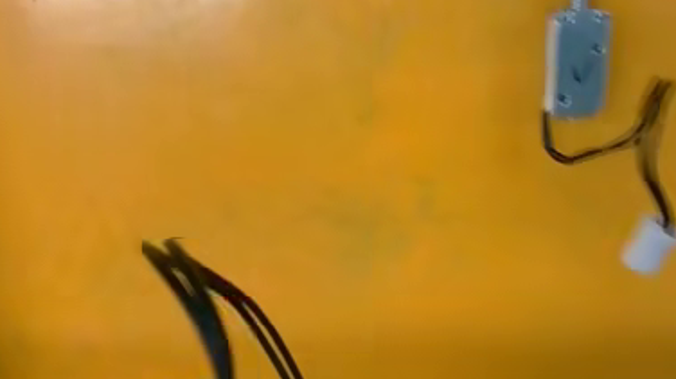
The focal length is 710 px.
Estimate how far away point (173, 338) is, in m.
0.189
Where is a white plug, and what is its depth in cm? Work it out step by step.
Location: (648, 250)
Edges: (638, 271), (664, 229)
Span in the image = √((664 − 638)² + (271 − 229)²) = 49 px
Physical span ≈ 1.2 cm
Distance from the camera = focal length × physical span / span in the image = 710 × 1.2 / 49 = 17.4 cm
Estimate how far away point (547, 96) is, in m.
0.149
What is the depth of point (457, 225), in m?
0.169
